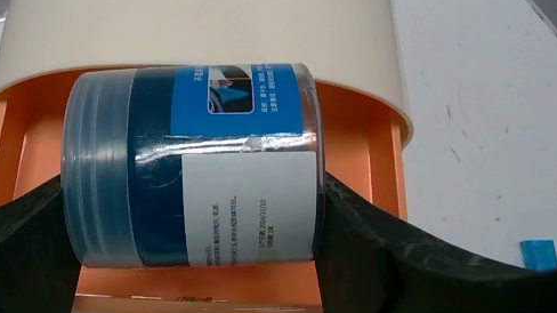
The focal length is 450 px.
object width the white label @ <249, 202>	3.3 centimeters
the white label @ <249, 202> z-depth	10.9 centimeters
